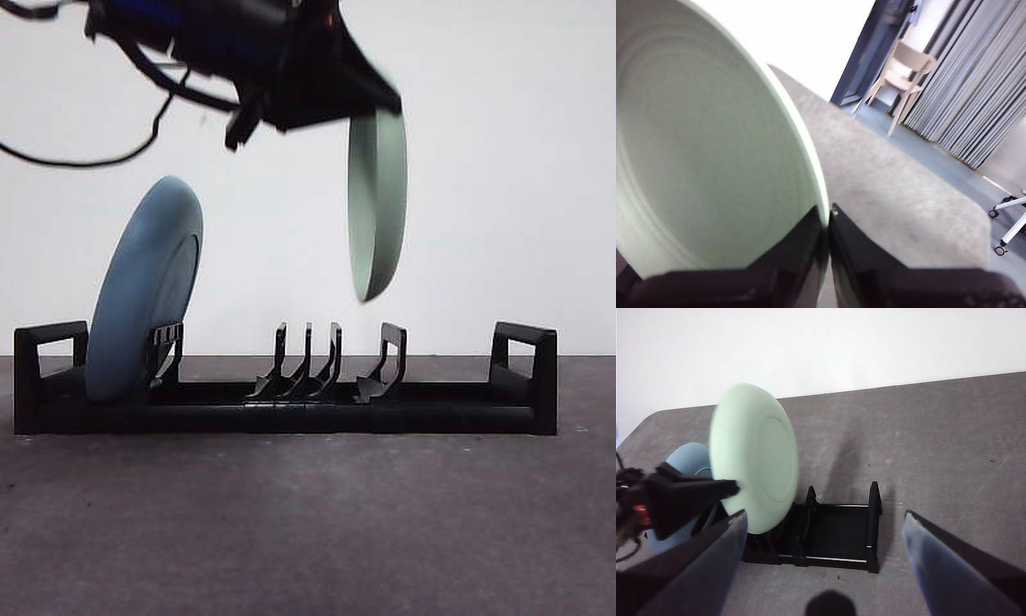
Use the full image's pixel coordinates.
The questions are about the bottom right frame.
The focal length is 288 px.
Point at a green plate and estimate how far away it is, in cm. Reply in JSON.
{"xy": [753, 458], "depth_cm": 35.4}
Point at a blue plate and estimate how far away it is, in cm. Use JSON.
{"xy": [687, 461], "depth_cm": 45.6}
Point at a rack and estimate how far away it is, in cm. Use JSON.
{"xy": [840, 539], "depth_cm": 49.4}
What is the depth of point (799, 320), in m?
0.717
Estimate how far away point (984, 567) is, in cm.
8.3
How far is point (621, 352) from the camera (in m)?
0.866
